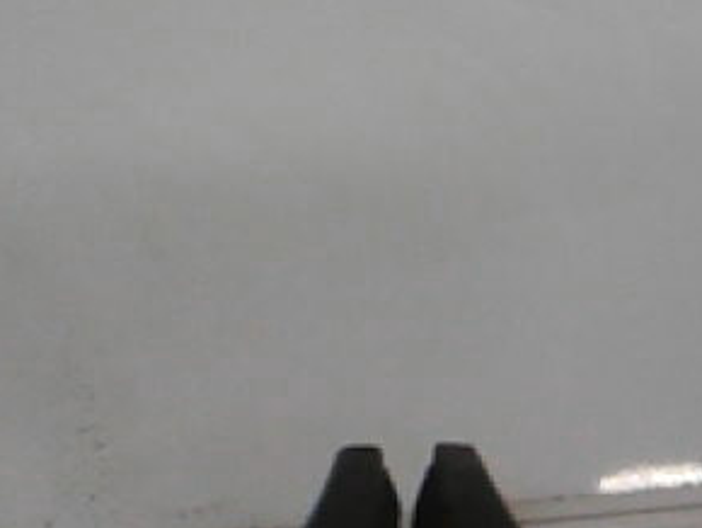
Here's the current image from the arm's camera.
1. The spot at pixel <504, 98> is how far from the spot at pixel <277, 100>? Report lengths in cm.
3.2 cm
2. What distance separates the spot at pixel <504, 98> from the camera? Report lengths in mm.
166 mm
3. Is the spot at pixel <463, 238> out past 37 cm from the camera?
no
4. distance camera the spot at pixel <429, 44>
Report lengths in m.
0.168 m
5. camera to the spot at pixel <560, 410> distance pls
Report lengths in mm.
162 mm
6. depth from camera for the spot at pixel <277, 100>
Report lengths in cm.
16.9 cm
